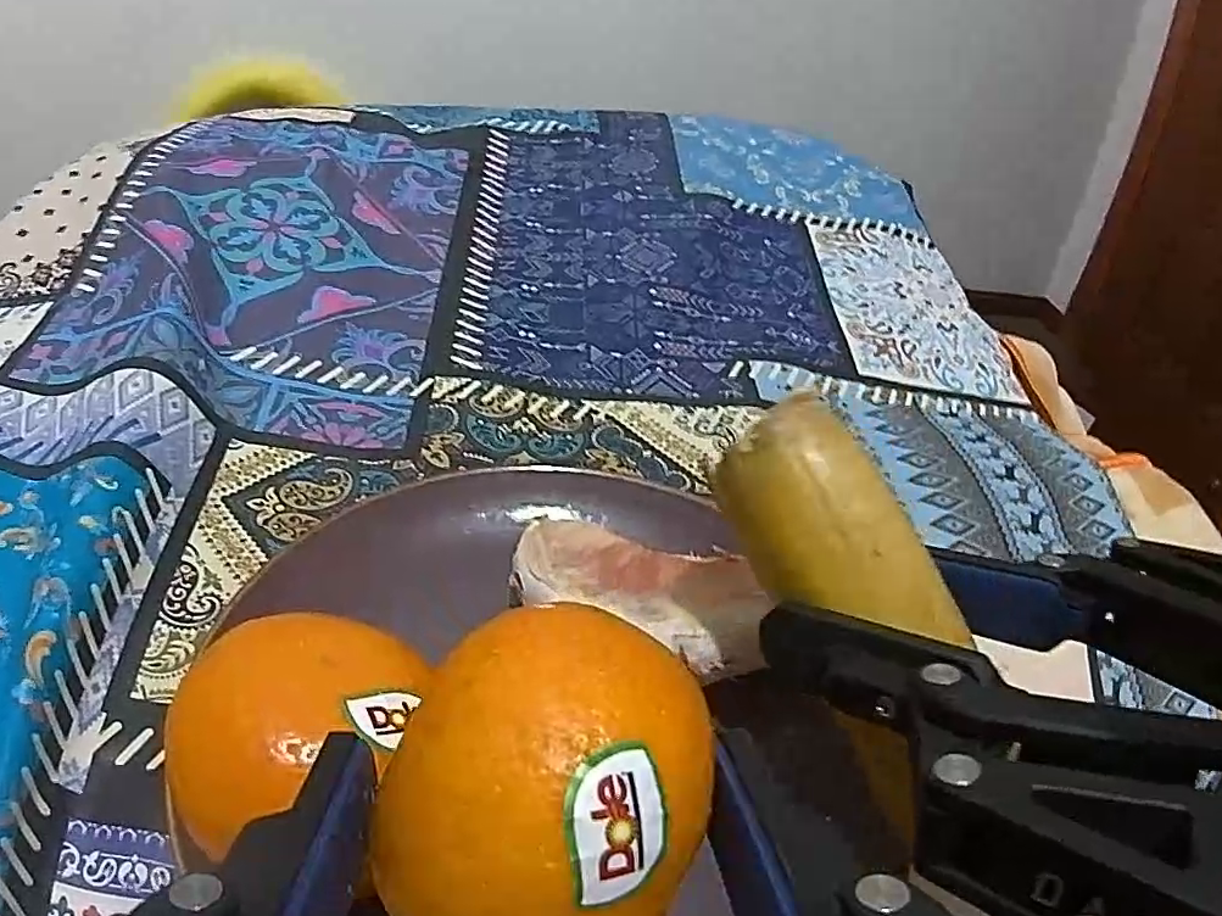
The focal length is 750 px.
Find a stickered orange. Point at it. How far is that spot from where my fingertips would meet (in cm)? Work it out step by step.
Where the fingertips would meet: pixel (541, 752), depth ≈ 13.1 cm
Stickered orange: pixel (543, 796), depth ≈ 9.0 cm
Forward = object depth − fingertip depth = 9.0 − 13.1 = -4.1 cm
Right of the fingertips ≈ 0.0 cm
Down from the fingertips ≈ -0.5 cm
Total distance = √(forward² + right² + down²) = √((-4.1)² + 0.0² + (-0.5)²) = 4.1 cm
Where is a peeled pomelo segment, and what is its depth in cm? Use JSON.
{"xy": [699, 609], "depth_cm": 20.1}
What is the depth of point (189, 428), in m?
0.25
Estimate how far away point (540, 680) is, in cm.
9.8
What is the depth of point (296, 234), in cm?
34.5
